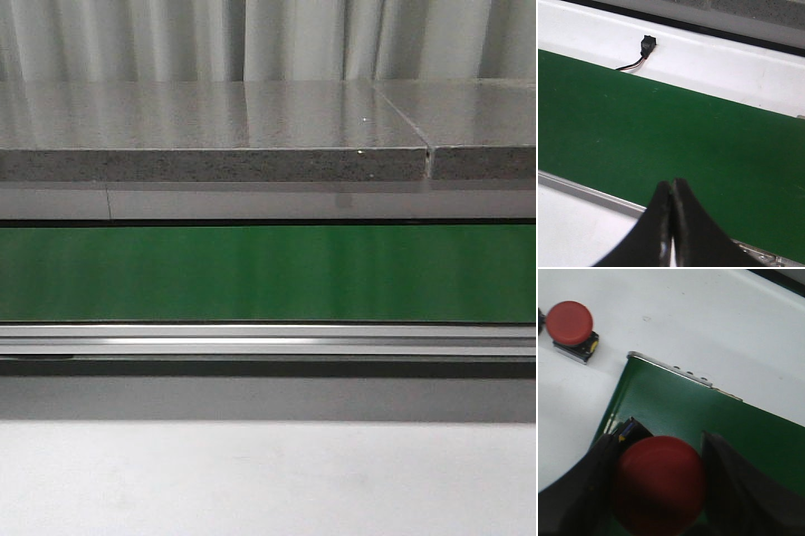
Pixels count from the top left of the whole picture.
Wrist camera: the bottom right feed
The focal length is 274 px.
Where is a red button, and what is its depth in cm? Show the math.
Position in the image: (659, 486)
Opposite edges: (612, 485), (705, 485)
Size in the image = 705 - 612 = 93 px
Actual size: about 3.5 cm
Depth = focal length * actual size / size in the image = 274 * 3.5 / 93 = 10.3 cm
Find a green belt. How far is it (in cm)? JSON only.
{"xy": [770, 436], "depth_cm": 25.3}
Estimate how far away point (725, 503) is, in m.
0.086
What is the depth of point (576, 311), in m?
0.235
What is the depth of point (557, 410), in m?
0.289
